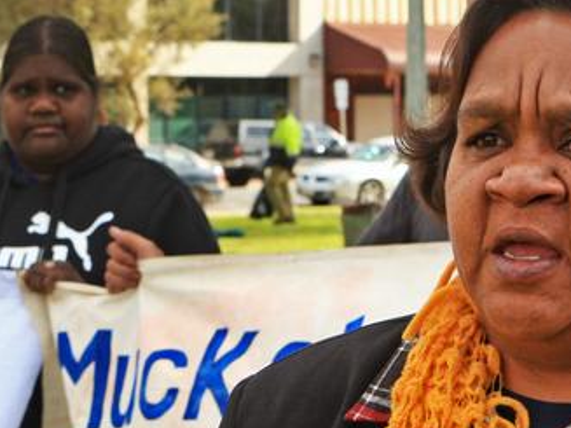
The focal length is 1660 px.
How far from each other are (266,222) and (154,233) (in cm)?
2080

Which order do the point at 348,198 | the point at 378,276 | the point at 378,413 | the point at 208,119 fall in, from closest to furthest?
1. the point at 378,413
2. the point at 378,276
3. the point at 348,198
4. the point at 208,119

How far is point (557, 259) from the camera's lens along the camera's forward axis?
1901 millimetres

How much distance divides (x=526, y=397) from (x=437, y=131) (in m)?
0.38

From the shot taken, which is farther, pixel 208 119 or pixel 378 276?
pixel 208 119

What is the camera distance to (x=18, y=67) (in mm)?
4474

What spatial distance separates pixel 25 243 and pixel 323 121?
47.6 metres

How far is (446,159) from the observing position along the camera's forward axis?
2185 millimetres

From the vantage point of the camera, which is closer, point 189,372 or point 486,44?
point 486,44

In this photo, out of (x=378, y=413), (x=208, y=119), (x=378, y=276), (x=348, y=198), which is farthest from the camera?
(x=208, y=119)

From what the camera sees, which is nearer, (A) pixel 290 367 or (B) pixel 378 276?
(A) pixel 290 367

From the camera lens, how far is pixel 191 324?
396cm

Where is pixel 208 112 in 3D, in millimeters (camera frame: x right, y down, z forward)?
(-2304, -3034, 49875)

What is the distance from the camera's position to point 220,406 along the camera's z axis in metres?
3.82

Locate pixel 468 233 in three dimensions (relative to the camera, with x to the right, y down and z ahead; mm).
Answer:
(214, 23, 1956)

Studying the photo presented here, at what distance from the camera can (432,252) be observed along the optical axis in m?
3.82

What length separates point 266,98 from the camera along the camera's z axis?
51377 millimetres

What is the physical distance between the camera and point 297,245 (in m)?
20.0

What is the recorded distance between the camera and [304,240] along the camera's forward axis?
20947mm

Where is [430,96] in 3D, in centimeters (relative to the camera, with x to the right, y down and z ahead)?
(20, -16, 231)

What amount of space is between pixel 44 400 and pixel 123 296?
1.09ft

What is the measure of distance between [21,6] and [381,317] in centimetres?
3788

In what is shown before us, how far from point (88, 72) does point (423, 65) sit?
895cm
